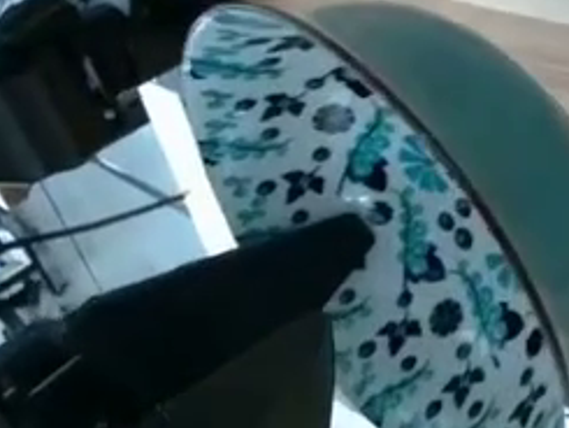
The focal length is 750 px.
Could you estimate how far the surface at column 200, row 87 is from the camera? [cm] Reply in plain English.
Relative to the camera, the surface at column 200, row 87 sits at a depth of 19.0 cm.
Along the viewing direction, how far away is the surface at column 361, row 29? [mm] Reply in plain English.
From the viewpoint of this photo, the surface at column 361, row 29 is 138 mm away.
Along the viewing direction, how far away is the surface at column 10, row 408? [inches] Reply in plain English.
The camera sees the surface at column 10, row 408 at a depth of 7.1 in.
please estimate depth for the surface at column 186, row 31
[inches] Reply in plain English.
The surface at column 186, row 31 lies at roughly 20.3 in from the camera.
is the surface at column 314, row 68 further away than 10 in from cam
no
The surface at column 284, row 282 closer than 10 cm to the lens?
no
